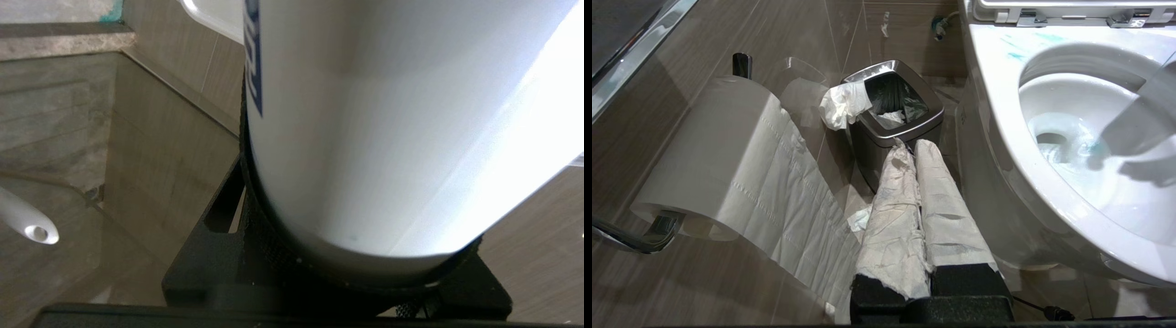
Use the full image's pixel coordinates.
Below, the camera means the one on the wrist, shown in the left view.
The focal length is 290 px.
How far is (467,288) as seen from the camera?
0.238 feet

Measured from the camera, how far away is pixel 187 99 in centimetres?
69.4

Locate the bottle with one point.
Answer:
(388, 137)

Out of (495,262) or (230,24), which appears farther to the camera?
(495,262)

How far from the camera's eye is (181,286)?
68 millimetres

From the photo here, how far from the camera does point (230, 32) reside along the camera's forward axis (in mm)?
269

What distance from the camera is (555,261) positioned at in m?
0.552

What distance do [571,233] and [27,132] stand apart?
1.148 m

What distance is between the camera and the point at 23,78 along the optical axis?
59.1 cm

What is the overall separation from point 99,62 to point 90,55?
29 millimetres

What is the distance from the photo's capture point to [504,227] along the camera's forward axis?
56.4 centimetres

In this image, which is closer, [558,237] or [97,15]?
[558,237]

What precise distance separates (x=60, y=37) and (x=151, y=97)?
0.205 m

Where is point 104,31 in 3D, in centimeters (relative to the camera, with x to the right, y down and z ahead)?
(-43.1, -29.9, 66.2)

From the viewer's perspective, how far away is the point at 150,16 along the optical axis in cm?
67.1

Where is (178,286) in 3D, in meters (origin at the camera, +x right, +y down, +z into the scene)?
(-0.027, 0.029, 0.068)

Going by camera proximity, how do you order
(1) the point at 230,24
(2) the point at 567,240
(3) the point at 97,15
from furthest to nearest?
1. (3) the point at 97,15
2. (2) the point at 567,240
3. (1) the point at 230,24

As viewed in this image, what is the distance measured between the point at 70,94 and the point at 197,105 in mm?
311
